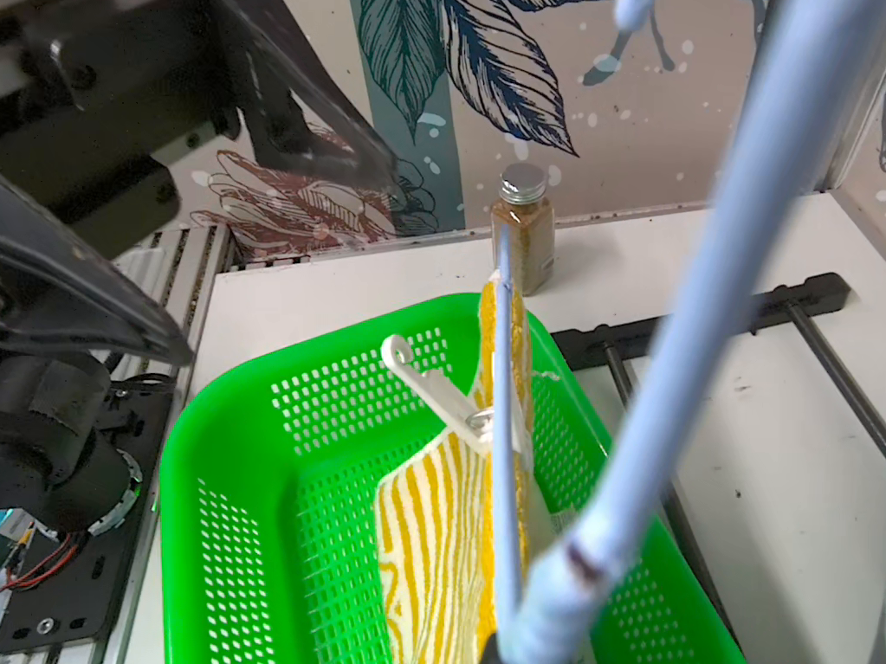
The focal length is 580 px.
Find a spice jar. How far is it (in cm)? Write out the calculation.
Location: (520, 210)
Edge pixels: (518, 163), (528, 293)
Size in the image = √((528 - 518)² + (293 - 163)²) = 130 px
Physical size ≈ 12.1 cm
Distance = focal length · physical size / size in the image = 580 · 12.1 / 130 = 54.0 cm
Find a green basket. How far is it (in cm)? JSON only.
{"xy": [289, 437], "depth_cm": 45.0}
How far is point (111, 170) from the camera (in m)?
0.192
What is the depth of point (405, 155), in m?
0.652
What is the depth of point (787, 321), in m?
0.569
